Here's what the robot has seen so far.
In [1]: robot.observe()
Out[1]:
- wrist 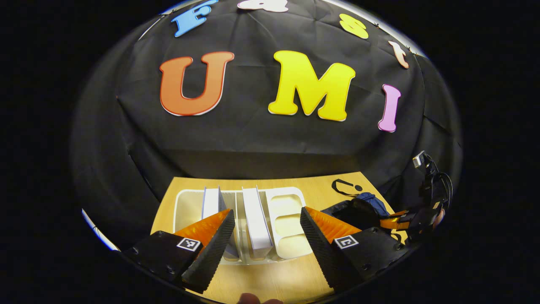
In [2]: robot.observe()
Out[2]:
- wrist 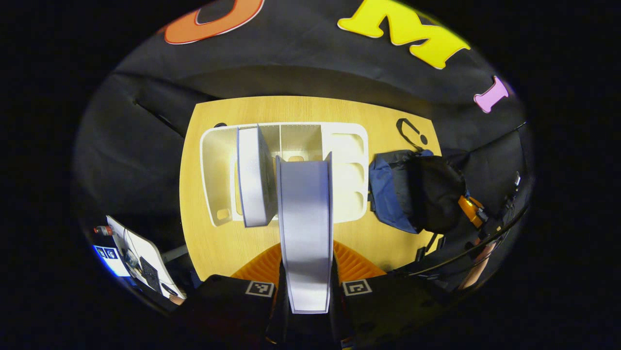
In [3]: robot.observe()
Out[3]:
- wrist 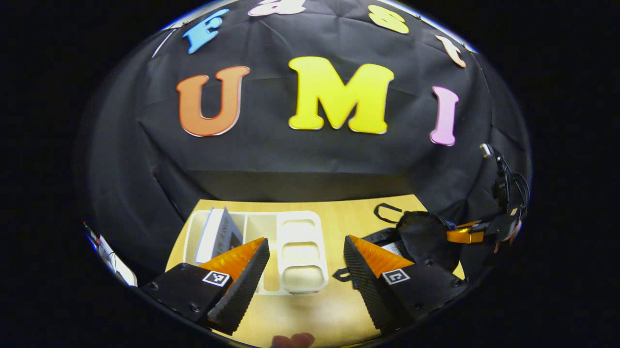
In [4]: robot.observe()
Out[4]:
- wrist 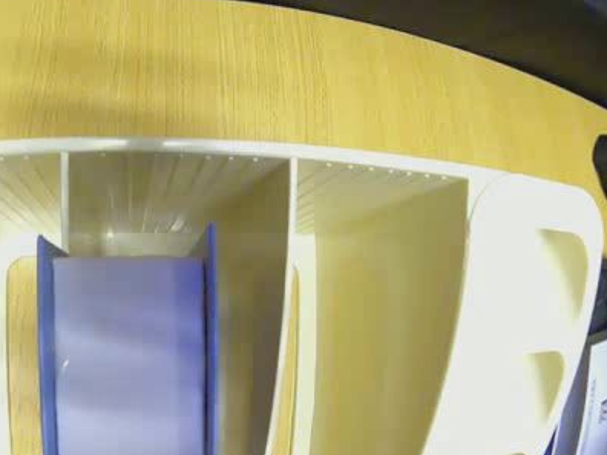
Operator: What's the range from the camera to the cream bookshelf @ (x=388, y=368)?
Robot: 0.271m.
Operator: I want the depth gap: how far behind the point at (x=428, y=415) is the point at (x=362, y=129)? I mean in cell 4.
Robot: 0.207m.
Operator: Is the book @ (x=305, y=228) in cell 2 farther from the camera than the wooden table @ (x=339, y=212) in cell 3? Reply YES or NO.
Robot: NO.
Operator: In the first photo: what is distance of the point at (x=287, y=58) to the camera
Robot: 0.332m.
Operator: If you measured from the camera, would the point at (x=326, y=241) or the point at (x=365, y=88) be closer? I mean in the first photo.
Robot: The point at (x=326, y=241).
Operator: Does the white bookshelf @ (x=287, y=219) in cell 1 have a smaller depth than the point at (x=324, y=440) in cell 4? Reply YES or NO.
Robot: YES.
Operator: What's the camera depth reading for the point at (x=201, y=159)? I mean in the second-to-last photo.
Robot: 0.485m.
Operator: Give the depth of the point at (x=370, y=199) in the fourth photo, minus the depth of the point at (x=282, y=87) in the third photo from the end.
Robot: -0.176m.
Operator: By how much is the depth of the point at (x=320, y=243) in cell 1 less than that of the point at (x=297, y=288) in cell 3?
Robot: 0.158m.
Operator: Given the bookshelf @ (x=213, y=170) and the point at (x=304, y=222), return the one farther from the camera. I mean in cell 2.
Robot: The bookshelf @ (x=213, y=170).
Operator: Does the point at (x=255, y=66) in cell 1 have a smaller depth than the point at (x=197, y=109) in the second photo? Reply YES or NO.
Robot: YES.
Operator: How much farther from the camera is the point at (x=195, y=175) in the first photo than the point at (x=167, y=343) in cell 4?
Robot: 0.459m.
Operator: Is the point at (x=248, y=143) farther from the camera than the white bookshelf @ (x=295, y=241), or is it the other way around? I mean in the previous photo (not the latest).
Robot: The point at (x=248, y=143).
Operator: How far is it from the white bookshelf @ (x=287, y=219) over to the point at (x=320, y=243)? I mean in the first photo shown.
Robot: 0.223m.
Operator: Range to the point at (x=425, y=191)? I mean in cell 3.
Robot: 0.630m.
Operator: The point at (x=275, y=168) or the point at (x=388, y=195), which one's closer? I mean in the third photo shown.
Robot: The point at (x=275, y=168).
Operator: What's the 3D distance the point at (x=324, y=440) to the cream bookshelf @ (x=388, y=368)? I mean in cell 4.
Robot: 0.124m.
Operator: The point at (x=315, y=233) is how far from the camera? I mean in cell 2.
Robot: 0.099m.
